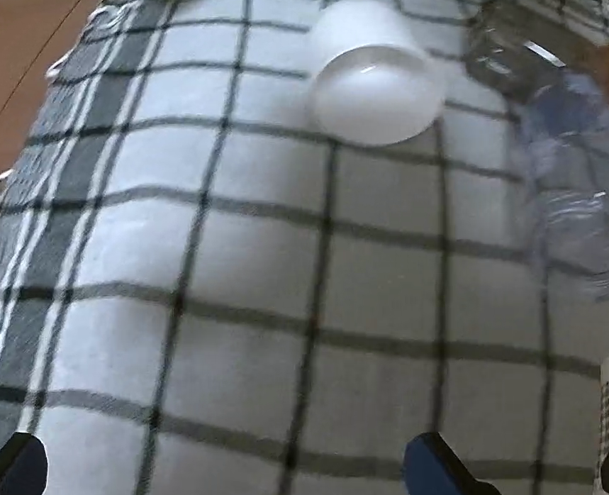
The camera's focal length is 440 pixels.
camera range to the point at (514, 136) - 252 millimeters
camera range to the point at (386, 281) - 199 millimeters
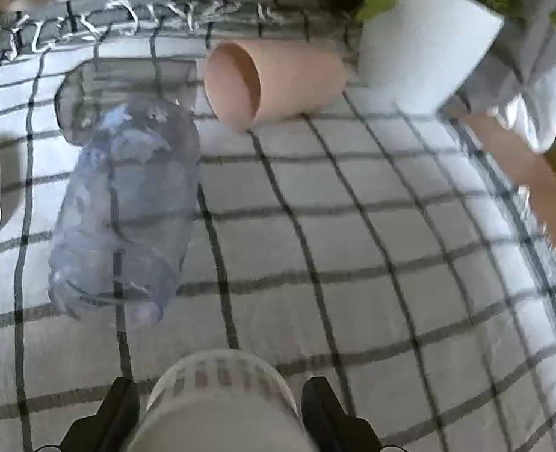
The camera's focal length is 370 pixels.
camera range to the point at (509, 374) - 222 millimeters
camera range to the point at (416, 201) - 295 millimeters
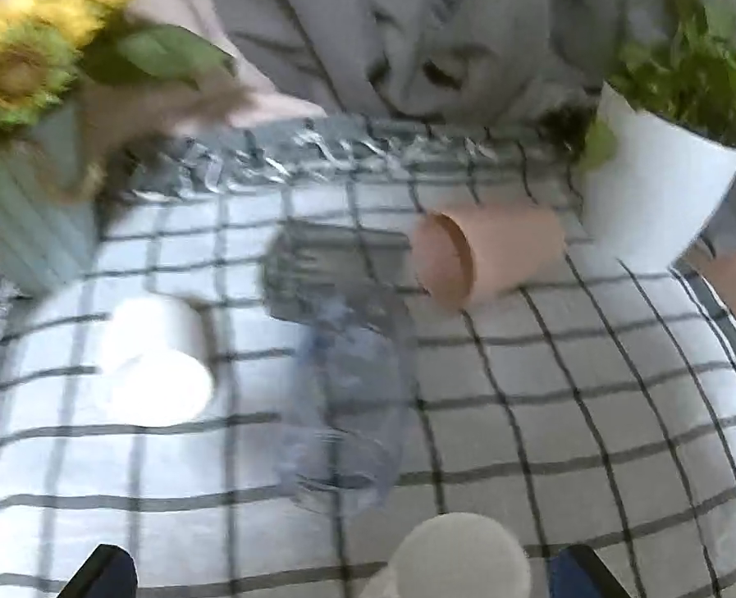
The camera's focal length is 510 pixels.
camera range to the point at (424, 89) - 504 millimeters
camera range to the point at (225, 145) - 492 millimeters
